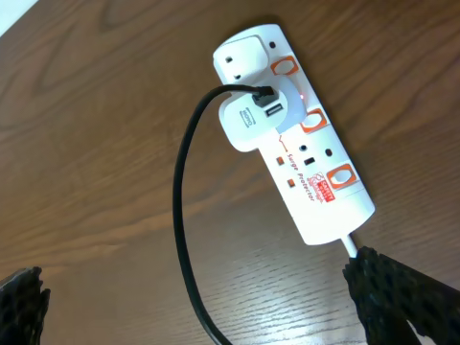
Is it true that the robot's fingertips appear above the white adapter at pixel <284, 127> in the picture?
No
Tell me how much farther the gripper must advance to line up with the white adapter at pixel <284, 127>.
17.3cm
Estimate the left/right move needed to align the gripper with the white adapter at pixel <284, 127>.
Right by 8.0cm
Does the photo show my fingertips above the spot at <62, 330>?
Yes
